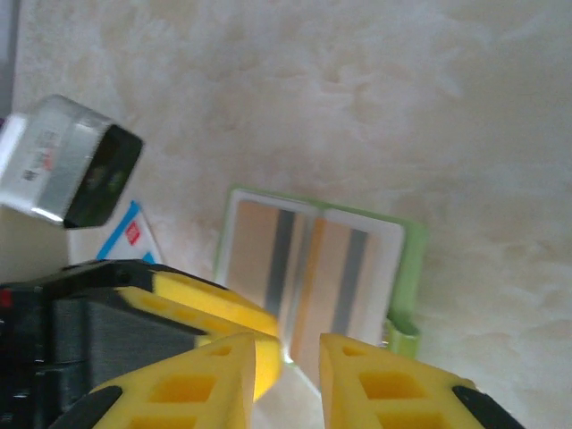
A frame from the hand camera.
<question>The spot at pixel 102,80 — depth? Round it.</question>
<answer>Approximately 38 centimeters.</answer>
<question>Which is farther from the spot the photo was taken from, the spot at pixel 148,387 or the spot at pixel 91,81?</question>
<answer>The spot at pixel 91,81 is further away.</answer>
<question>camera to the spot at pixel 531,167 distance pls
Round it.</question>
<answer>15 centimeters.</answer>
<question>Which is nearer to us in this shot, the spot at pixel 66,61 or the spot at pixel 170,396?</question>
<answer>Pretty sure it's the spot at pixel 170,396.</answer>
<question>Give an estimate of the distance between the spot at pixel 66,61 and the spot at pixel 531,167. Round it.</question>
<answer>51 centimeters</answer>
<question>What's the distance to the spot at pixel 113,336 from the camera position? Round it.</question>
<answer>Roughly 11 centimeters.</answer>
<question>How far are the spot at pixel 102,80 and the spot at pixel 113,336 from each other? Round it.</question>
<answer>Around 36 centimeters.</answer>
